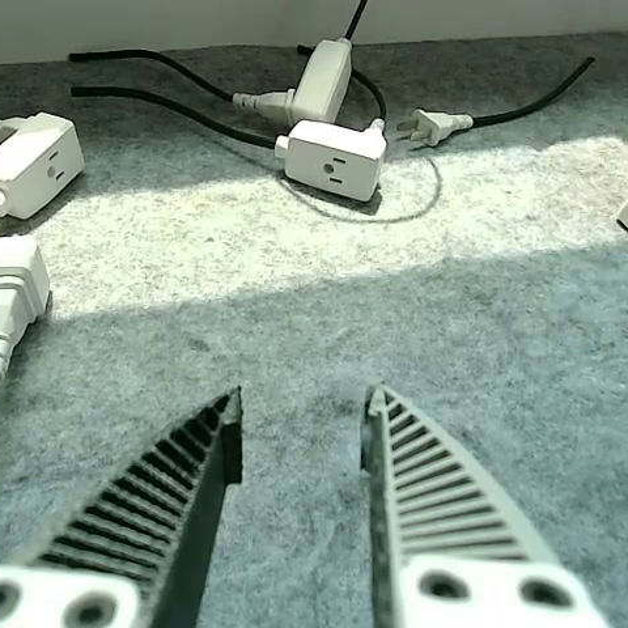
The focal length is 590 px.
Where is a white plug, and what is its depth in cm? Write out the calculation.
Pixel: (331, 157)
Edges: (285, 161), (382, 160)
Size in pixels = √((382 - 285)² + (161 - 160)²) = 97 px
Real size ≈ 5.1 cm
Depth = focal length · real size / size in pixels = 590 · 5.1 / 97 = 31.0 cm
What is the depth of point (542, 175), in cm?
35.2
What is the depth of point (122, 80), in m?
0.38
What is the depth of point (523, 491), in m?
0.22
